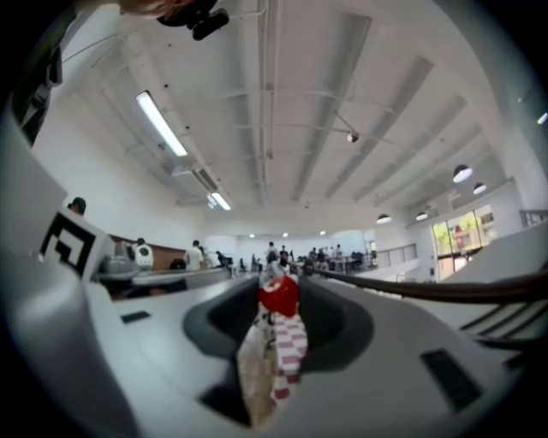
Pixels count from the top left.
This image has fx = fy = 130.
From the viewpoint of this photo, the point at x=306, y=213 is 5.5 meters away.
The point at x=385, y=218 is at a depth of 3.8 meters.
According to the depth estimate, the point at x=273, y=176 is 4.0 meters from the camera.
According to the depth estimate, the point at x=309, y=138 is 2.6 meters from the camera.
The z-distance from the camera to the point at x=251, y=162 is 3.3 meters.
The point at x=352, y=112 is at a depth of 1.9 meters.
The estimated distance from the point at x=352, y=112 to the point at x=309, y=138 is 1.1 meters.
